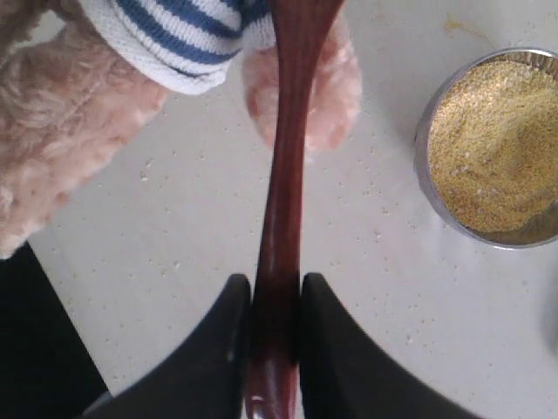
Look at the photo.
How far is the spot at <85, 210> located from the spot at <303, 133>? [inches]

That's roughly 10.9 in.

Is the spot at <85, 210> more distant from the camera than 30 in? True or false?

false

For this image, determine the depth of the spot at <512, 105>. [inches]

Approximately 12.5 in.

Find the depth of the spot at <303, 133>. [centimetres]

About 11.4 cm from the camera.

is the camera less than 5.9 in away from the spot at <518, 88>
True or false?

false

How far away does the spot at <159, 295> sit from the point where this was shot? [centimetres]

Approximately 34.8 cm.

